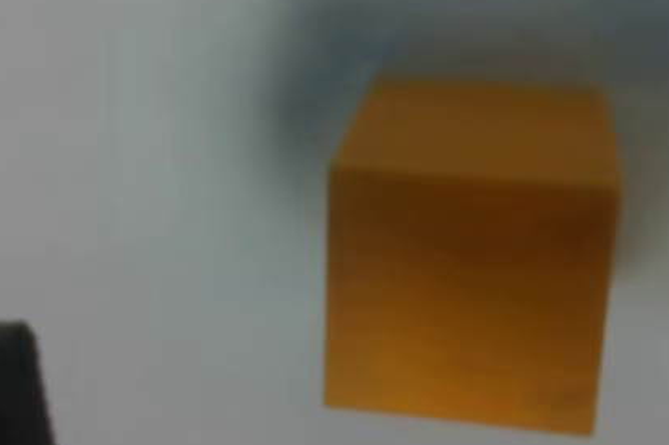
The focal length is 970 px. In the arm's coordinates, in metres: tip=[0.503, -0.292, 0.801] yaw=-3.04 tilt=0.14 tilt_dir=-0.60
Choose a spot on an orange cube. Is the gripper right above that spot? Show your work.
Orange cube: pixel (473, 254)
Going straight down, the gripper lands at: (452, 287)
Offset right in the picture ≈ 0.003 m
Offset up in the picture ≈ 0.005 m
Picture right, in the arm's axes = (cos(yaw), sin(yaw)) = (cos(-3.04), sin(-3.04)) = (-0.995, -0.101)
Picture up, in the arm's axes = (-sin(yaw), cos(yaw)) = (0.101, -0.995)
Move = offset right × picture right + offset up × picture up = 0.003 × (-0.995, -0.101) + 0.005 × (0.101, -0.995) = (-0.002, -0.005) m
New position = tip + move = (0.503, -0.292) + (-0.002, -0.005) = (0.501, -0.297) m
Length of the move = √((-0.002)² + (-0.005)²) = 0.005 m
Lined up (within 0.02 m)? 0.005 < 0.02, so yes
